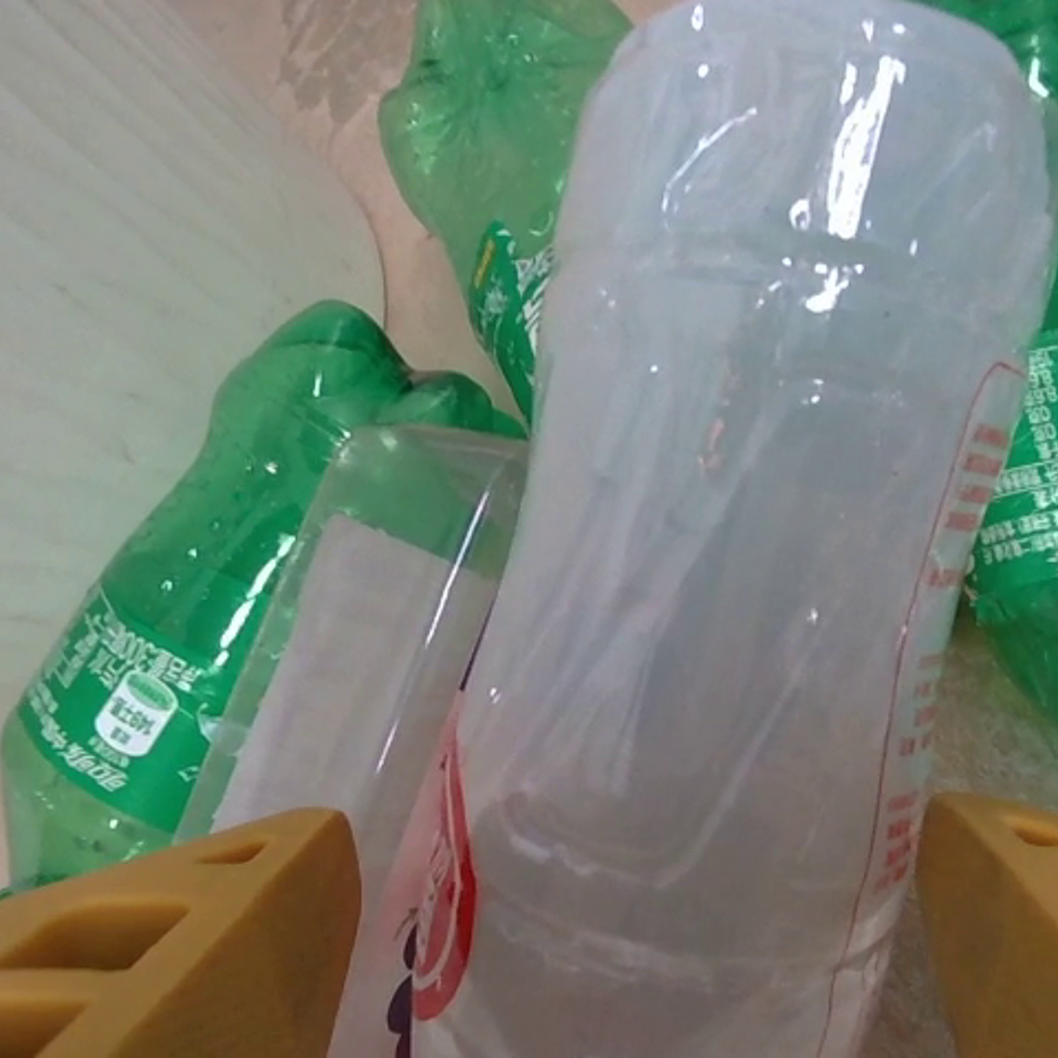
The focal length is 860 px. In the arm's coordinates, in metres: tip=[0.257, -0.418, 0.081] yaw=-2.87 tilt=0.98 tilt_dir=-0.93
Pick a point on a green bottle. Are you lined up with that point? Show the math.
Green bottle: at (106, 732)
Going straight down, the gripper lands at: (631, 837)
Offset right in the image ~ -0.108 m
Offset up in the image ~ 0.021 m
Image right, in the arm's axes = (cos(yaw), sin(yaw)) = (cos(-2.87), sin(-2.87)) = (-0.963, -0.268)
Image up, in the arm's axes = (-sin(yaw), cos(yaw)) = (0.268, -0.963)
Move = offset right * image right + offset up * image up = -0.108 * (-0.963, -0.268) + 0.021 * (0.268, -0.963) = (0.110, 0.009) m
Goal = tip + move = (0.257, -0.418) + (0.110, 0.009) = (0.367, -0.409) m
Length of the move = sqrt(0.110**2 + 0.009**2) = 0.110 m
Lined up (within 0.02 m)? 0.110 >= 0.02, so no
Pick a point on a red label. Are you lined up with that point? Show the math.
Red label: at (448, 902)
Going straight down, the gripper lands at: (631, 837)
Offset right in the image ~ -0.018 m
Offset up in the image ~ -0.006 m
Image right, in the arm's axes = (cos(yaw), sin(yaw)) = (cos(-2.87), sin(-2.87)) = (-0.963, -0.268)
Image up, in the arm's axes = (-sin(yaw), cos(yaw)) = (0.268, -0.963)
Move = offset right * image right + offset up * image up = -0.018 * (-0.963, -0.268) + (-0.006) * (0.268, -0.963) = (0.016, 0.011) m
Goal = tip + move = (0.257, -0.418) + (0.016, 0.011) = (0.273, -0.407) m
Length of the move = sqrt(0.016**2 + 0.011**2) = 0.019 m
Lined up (within 0.02 m)? 0.019 < 0.02, so yes
